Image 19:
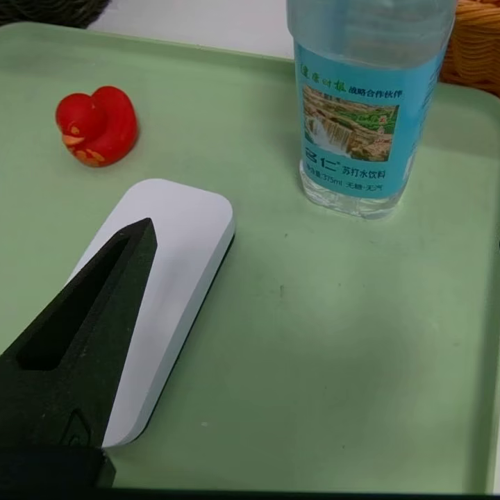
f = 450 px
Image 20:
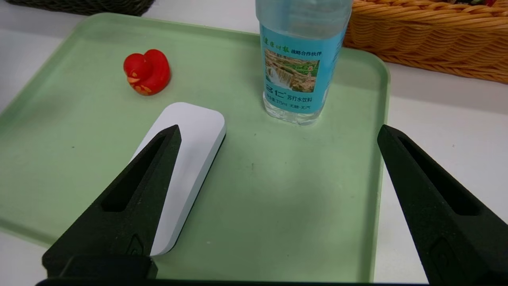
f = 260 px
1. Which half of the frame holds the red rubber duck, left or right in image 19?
Left
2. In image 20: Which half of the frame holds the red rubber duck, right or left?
Left
